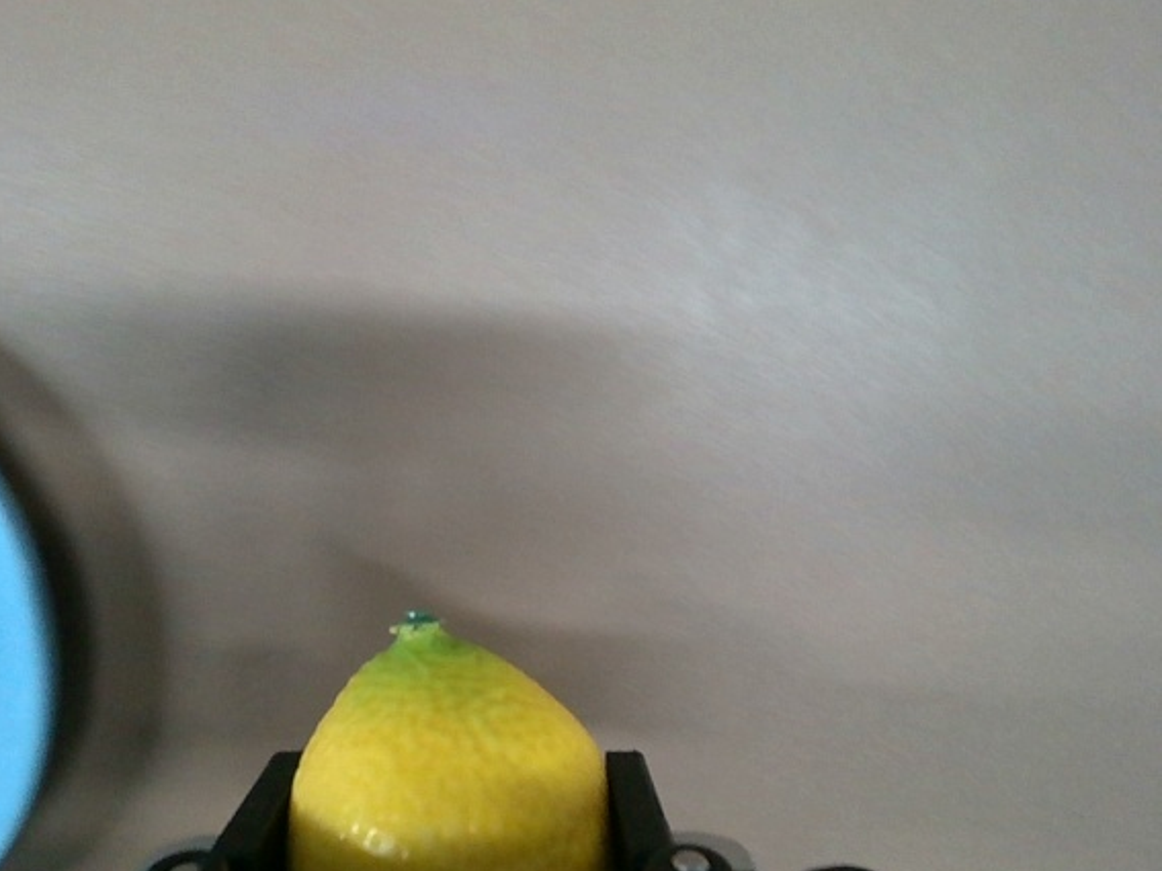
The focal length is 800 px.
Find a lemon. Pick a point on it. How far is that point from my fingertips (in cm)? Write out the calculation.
Where the fingertips would meet: pixel (458, 781), depth ~ 16.4 cm
Lemon: pixel (449, 787), depth ~ 11.6 cm
Forward = object depth - fingertip depth = 11.6 - 16.4 = -4.8 cm
Right of the fingertips ~ 0.2 cm
Down from the fingertips ~ -1.7 cm
Straight-line distance = sqrt(forward**2 + right**2 + down**2) = sqrt((-4.8)**2 + 0.2**2 + (-1.7)**2) = 5.1 cm
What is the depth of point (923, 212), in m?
0.187
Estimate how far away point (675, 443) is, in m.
0.202
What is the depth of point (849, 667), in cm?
20.9
